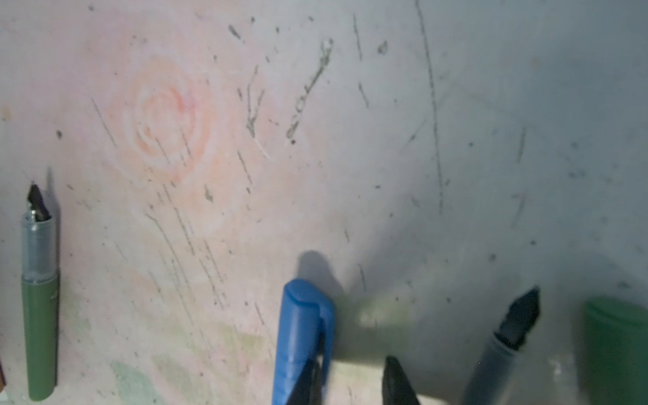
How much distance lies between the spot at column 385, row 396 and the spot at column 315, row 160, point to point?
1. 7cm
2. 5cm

1.

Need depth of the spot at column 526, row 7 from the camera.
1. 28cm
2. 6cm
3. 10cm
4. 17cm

2.

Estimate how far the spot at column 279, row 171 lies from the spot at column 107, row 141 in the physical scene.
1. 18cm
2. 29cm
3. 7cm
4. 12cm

3.

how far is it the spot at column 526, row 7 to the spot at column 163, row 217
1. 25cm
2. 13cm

2.

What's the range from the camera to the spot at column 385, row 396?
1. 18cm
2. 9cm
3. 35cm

2.

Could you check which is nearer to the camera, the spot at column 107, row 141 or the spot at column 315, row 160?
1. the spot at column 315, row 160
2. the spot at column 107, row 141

1.

